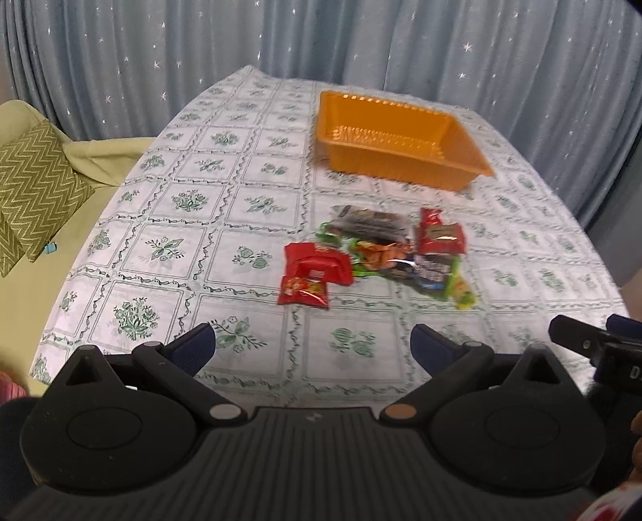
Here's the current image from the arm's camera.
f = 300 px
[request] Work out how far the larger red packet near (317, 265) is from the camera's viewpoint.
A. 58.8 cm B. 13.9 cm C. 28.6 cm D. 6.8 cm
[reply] C.
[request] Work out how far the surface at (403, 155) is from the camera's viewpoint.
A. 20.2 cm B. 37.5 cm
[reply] B.
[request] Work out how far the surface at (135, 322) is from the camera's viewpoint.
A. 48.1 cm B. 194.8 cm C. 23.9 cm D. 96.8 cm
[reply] C.
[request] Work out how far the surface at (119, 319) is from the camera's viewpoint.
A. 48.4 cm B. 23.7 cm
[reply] B.
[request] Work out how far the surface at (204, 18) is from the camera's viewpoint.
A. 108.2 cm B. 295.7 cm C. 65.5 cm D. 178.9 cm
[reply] C.
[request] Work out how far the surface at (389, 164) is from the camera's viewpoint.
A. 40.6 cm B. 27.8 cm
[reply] A.
